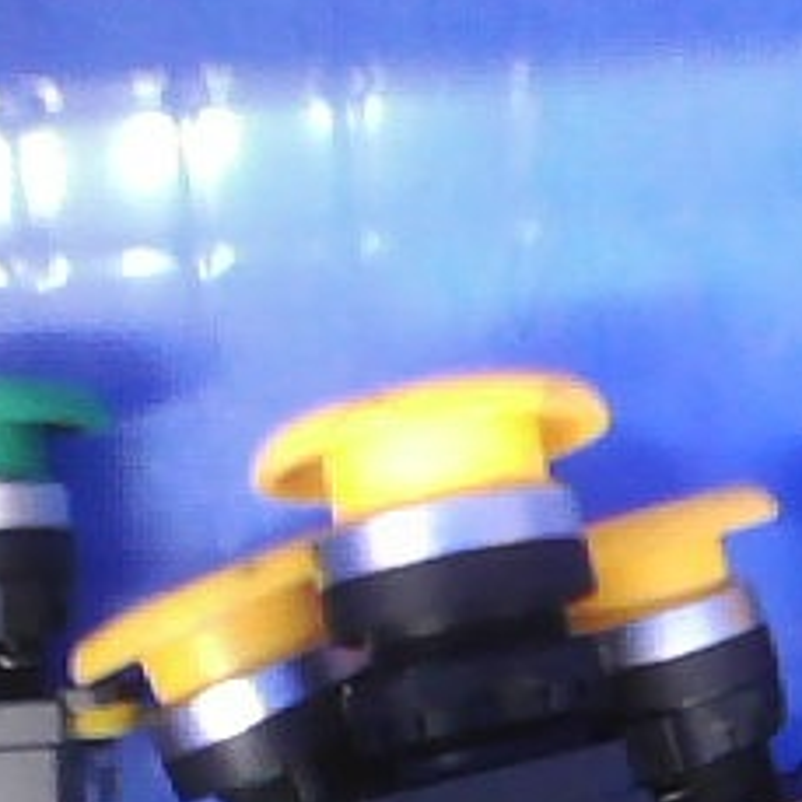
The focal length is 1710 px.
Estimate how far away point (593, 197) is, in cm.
23.0
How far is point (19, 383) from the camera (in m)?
0.20
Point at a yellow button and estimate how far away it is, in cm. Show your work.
Position in the image: (467, 432)
Edges: (253, 476), (607, 407)
Span in pixels = √((607 − 253)² + (476 − 407)²) = 361 px
Real span ≈ 3.7 cm
Distance from the camera = focal length × real span ÷ span in pixels = 1710 × 3.7 ÷ 361 = 17.5 cm
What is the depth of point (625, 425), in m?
0.23
